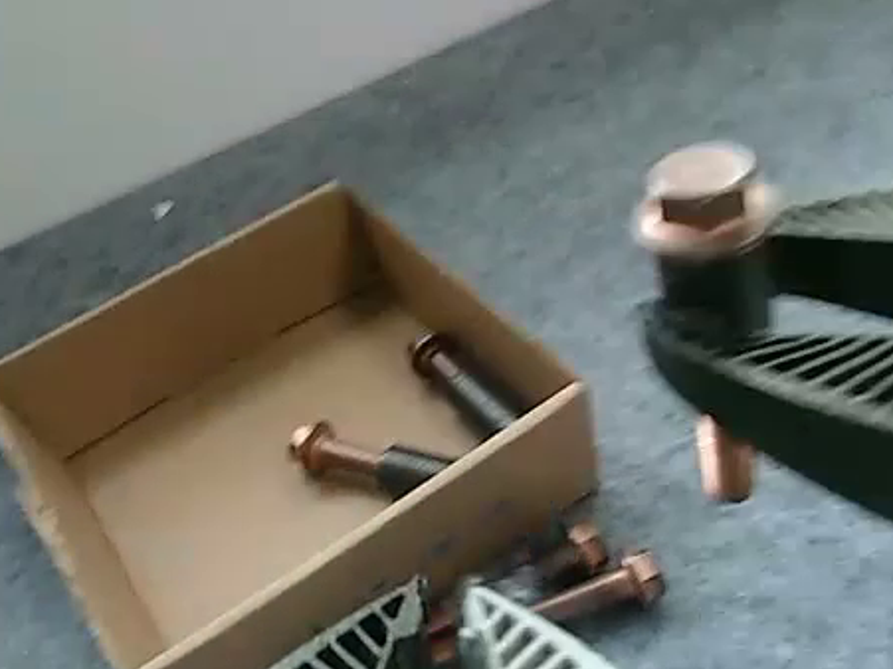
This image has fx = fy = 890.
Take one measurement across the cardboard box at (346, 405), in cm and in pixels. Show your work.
Physical size ≈ 15.5 cm
Endpoints: (57, 563), (504, 320)
Size in pixels = √((504 - 57)² + (563 - 320)²) = 509 px
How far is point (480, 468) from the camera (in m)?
0.255
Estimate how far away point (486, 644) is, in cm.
11.5
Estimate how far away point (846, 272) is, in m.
0.147
